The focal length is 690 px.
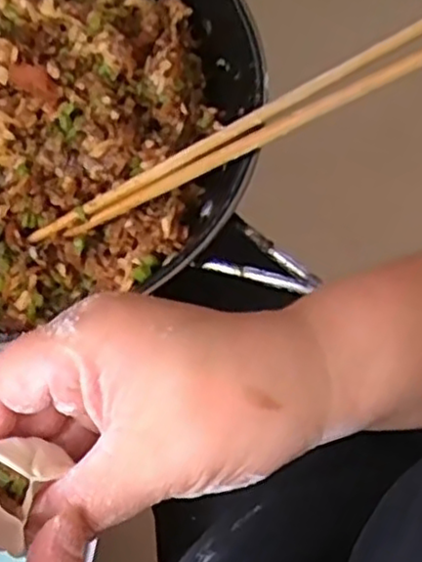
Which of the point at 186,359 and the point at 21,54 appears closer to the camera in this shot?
the point at 186,359

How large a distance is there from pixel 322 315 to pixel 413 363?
31 mm

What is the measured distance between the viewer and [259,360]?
20.2cm

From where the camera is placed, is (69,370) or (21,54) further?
(21,54)

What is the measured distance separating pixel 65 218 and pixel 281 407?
0.722 ft

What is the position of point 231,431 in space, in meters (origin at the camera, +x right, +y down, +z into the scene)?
(0.006, 0.043, 0.195)

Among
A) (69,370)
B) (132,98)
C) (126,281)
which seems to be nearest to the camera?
(69,370)

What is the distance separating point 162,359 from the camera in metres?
0.20

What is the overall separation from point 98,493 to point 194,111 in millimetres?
280

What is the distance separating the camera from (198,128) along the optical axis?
42.2 centimetres

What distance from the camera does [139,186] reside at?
0.38 m

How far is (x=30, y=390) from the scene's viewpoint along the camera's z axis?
197mm

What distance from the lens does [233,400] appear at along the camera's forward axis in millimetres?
194

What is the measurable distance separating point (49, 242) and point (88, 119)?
0.07 metres

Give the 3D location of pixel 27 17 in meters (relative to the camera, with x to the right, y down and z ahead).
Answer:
(-0.108, -0.152, 0.419)

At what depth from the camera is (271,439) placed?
0.20 metres

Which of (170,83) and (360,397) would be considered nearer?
(360,397)

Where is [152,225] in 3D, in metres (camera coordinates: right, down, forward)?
(-0.033, -0.030, 0.390)

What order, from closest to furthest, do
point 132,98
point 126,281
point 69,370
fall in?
point 69,370
point 126,281
point 132,98

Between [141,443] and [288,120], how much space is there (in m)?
0.22

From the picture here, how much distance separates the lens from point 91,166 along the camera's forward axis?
38.8 centimetres

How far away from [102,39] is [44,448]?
0.27m

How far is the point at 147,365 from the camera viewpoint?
195 millimetres
